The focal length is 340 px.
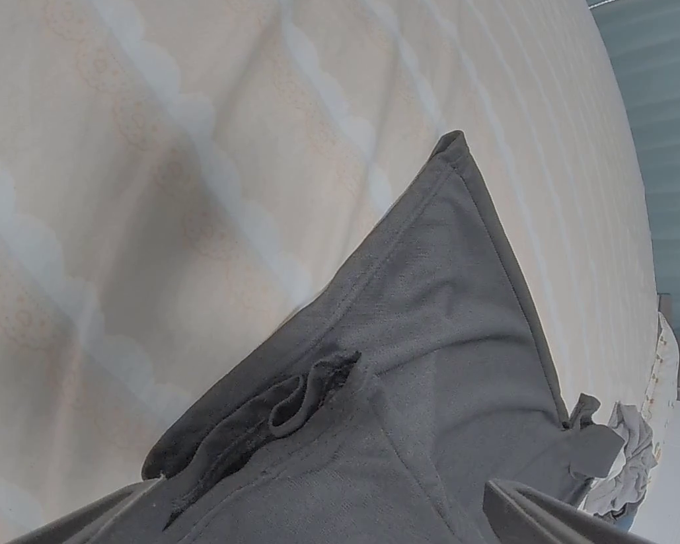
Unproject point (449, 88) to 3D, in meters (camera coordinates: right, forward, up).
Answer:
(0.080, 0.237, 0.136)

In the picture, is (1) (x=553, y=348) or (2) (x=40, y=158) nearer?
(2) (x=40, y=158)

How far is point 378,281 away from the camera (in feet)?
0.598

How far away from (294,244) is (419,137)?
117 mm

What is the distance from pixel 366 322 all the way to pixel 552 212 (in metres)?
0.291

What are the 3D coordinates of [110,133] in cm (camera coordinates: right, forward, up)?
(-8.5, 11.1, 5.5)

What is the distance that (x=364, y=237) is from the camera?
18.2 centimetres

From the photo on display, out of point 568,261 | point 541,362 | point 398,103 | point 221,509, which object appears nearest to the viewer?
point 221,509

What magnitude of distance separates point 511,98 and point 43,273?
1.237 feet

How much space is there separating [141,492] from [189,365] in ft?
0.197

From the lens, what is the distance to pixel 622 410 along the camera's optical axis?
57.1cm

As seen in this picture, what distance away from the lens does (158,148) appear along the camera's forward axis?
122mm

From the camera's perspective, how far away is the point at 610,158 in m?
0.580

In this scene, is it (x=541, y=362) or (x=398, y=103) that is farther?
(x=541, y=362)

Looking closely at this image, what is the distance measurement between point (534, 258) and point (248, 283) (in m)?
0.280

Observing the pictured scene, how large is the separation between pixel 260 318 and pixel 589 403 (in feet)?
1.635

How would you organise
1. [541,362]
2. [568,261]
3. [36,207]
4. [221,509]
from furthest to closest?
[568,261]
[541,362]
[221,509]
[36,207]

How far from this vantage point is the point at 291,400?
0.142 m

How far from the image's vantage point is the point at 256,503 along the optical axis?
0.420 feet

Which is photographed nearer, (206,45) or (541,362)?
(206,45)

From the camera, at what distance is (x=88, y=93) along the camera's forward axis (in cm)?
10.5

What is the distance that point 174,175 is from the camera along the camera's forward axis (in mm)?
125

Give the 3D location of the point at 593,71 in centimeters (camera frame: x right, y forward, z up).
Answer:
(54.5, 59.7, 45.1)
